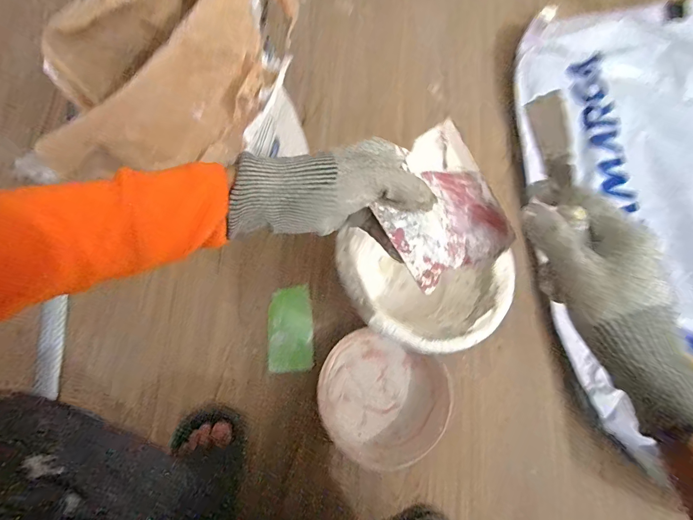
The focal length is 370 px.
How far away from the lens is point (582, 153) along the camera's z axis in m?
0.755

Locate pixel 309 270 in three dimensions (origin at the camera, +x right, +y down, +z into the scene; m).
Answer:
(-0.071, 0.019, 0.697)

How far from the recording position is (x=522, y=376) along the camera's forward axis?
2.173 ft

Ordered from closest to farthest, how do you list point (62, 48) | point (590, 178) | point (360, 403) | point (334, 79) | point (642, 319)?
point (642, 319) < point (62, 48) < point (360, 403) < point (590, 178) < point (334, 79)

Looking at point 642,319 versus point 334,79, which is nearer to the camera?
point 642,319

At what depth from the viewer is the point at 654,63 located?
836mm

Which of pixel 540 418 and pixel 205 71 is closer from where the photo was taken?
pixel 205 71

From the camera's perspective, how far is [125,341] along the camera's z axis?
0.694 metres

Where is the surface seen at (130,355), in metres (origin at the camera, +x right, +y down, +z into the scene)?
(-0.405, 0.178, 0.688)

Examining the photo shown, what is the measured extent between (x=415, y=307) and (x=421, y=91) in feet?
1.567

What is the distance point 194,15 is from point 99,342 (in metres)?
0.602

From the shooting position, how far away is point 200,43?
389 millimetres

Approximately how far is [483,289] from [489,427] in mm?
255

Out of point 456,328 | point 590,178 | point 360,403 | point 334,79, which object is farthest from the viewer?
point 334,79

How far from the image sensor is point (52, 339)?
665 millimetres

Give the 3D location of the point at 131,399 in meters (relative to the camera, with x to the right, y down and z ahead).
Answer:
(-0.387, 0.251, 0.662)

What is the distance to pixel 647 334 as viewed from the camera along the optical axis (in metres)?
0.244

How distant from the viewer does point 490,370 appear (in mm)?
663

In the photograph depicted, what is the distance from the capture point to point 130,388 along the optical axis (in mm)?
669

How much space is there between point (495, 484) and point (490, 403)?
129mm

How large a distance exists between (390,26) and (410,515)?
39.46 inches

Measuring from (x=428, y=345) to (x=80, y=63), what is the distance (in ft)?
1.855

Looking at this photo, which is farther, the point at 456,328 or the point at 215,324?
the point at 215,324
